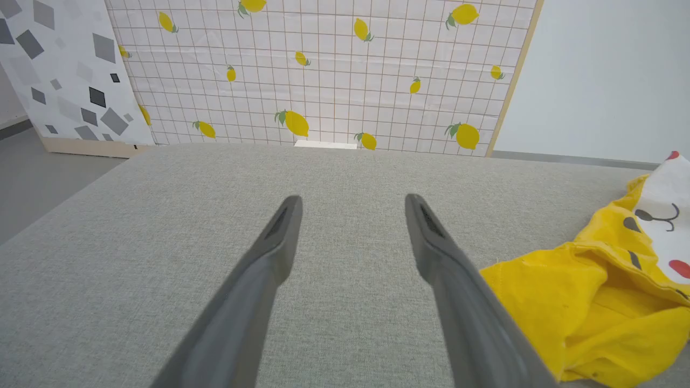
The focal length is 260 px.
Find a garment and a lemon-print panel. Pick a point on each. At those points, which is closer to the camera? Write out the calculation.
Garment: pixel (582, 302), depth ≈ 15.9 cm
Lemon-print panel: pixel (323, 70), depth ≈ 81.4 cm
Comparison: 15.9 < 81.4
Closer to the camera: garment
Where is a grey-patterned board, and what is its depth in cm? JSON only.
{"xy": [60, 70], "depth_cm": 86.5}
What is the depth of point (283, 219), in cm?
9.3
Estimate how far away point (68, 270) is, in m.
0.209
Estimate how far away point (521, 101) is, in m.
0.968
